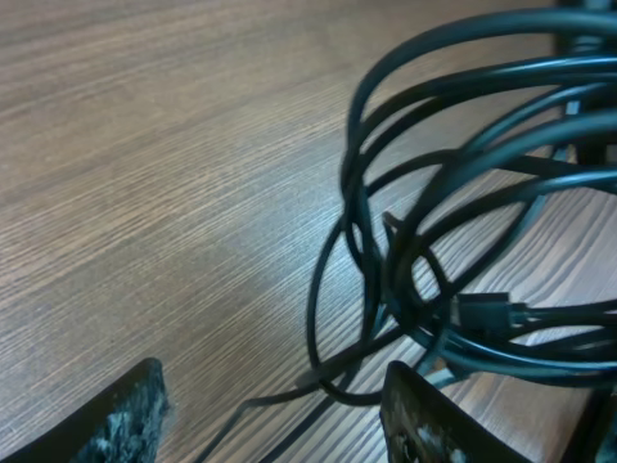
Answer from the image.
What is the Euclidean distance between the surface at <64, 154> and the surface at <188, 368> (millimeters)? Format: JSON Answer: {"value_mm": 158}
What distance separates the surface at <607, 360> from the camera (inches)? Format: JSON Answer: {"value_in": 4.7}
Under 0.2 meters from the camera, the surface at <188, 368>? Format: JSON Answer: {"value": false}
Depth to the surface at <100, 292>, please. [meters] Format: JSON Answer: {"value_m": 0.242}
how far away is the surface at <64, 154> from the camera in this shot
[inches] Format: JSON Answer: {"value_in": 10.1}
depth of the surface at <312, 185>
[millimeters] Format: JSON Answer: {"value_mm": 343}
